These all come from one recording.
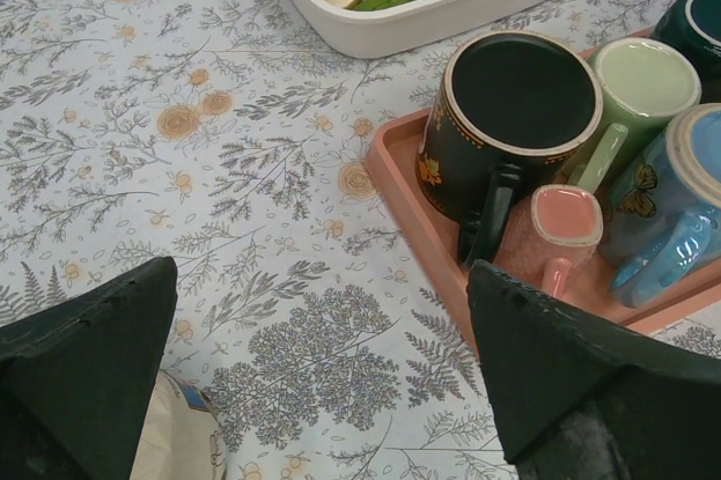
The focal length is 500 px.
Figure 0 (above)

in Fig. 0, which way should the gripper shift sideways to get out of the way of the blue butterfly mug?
left
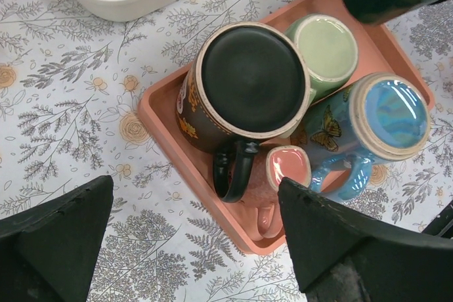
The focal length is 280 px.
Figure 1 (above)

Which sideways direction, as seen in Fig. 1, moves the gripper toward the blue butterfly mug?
right
